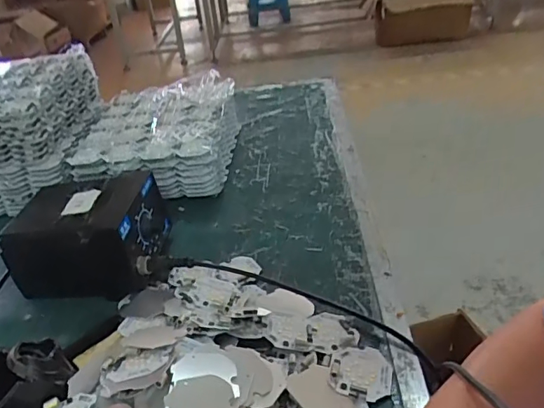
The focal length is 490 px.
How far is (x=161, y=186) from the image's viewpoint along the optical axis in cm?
63.1

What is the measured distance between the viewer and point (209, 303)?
1.496ft

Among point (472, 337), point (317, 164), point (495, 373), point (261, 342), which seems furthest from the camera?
point (472, 337)

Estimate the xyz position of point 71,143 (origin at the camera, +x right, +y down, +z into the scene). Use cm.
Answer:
(-27.9, -8.4, 66.4)

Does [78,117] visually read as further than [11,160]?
Yes

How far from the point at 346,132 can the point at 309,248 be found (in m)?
0.287

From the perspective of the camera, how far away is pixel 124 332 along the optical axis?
0.423m

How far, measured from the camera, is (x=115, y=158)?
1.978 feet

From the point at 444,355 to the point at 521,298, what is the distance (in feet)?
1.853

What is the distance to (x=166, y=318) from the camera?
436 mm

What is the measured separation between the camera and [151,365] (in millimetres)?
349

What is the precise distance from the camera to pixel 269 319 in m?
0.434

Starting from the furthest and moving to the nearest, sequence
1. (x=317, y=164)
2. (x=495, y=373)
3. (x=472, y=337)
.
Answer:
(x=472, y=337) > (x=317, y=164) > (x=495, y=373)

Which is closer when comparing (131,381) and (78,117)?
(131,381)

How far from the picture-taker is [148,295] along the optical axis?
484 millimetres

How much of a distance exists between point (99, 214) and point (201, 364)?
0.648 feet

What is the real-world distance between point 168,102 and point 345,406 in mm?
510

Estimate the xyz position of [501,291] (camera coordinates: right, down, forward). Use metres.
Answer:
(0.681, 0.260, 1.517)

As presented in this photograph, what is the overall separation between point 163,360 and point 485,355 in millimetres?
222

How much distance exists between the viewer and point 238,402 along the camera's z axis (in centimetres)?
33.6

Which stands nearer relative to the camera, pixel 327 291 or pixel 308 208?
pixel 327 291

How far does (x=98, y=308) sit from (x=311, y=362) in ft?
0.758

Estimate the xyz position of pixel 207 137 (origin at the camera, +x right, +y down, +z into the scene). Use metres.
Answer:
(-0.083, -0.085, 0.620)
